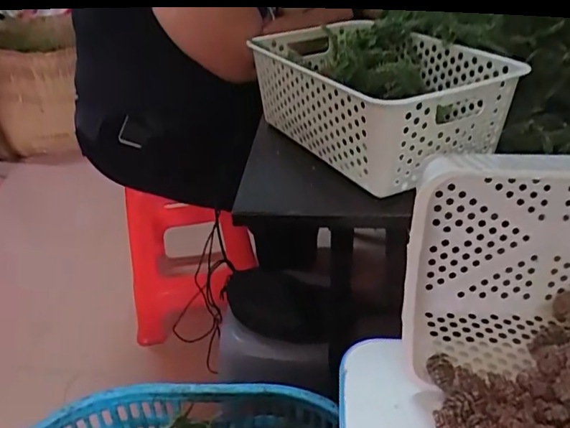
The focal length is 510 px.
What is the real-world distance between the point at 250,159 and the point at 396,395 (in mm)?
357

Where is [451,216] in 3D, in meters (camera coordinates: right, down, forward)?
(0.166, 0.003, 0.512)

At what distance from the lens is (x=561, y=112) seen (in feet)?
2.037

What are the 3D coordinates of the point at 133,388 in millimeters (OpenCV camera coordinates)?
(-255, 295, 863)

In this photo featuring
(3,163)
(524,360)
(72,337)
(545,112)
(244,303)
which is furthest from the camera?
(3,163)

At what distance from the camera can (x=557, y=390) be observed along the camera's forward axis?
0.427 metres

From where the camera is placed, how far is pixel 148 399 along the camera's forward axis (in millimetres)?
872

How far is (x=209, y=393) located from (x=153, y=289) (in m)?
0.542

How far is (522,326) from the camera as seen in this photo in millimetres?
525

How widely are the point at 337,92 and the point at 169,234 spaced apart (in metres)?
1.388

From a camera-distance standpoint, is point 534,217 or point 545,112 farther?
point 545,112

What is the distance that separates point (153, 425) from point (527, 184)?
2.430 feet

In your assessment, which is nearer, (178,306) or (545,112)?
(545,112)

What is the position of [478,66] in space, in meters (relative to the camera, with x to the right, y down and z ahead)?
(0.229, -0.175, 0.606)

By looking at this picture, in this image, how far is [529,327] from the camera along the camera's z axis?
52.4 cm

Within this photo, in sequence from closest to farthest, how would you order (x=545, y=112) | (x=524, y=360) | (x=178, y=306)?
(x=524, y=360) < (x=545, y=112) < (x=178, y=306)

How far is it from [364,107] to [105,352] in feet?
4.136

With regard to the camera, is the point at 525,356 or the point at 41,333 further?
the point at 41,333

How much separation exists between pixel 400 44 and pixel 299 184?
262mm

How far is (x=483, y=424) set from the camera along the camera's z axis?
1.339 feet

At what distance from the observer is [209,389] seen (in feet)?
2.847

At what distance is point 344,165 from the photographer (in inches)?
22.40

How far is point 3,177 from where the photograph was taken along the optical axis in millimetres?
2080
